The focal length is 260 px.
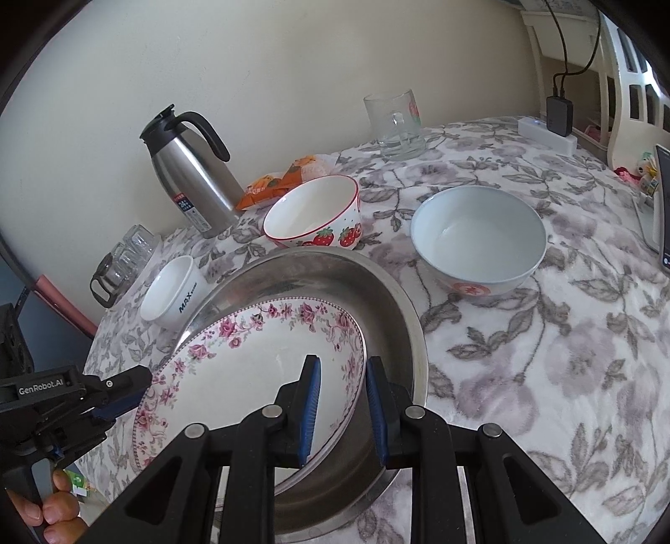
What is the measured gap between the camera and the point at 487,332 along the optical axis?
0.579ft

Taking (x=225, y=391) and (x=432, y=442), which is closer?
(x=432, y=442)

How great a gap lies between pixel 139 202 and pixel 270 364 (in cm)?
71.9

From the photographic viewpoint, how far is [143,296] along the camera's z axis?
465 millimetres

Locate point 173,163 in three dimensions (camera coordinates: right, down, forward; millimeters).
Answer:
(-295, -233, 343)

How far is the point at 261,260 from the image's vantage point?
0.775 ft

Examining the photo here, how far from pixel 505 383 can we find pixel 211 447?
182 millimetres

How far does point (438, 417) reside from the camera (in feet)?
0.240

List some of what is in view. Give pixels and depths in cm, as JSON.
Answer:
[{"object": "steel basin", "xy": [390, 301], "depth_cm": 16.0}]

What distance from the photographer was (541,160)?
261 mm

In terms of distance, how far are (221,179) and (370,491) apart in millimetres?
500

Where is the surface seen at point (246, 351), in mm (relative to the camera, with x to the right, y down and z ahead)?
(-80, 49, 209)

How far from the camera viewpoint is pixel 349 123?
0.459 meters

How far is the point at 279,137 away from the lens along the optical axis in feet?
1.564

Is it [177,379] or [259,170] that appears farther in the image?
[259,170]

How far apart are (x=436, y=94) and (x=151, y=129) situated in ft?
1.835

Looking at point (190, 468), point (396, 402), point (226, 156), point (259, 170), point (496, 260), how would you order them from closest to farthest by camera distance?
point (190, 468), point (396, 402), point (496, 260), point (226, 156), point (259, 170)

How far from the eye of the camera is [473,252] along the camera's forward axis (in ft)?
0.647
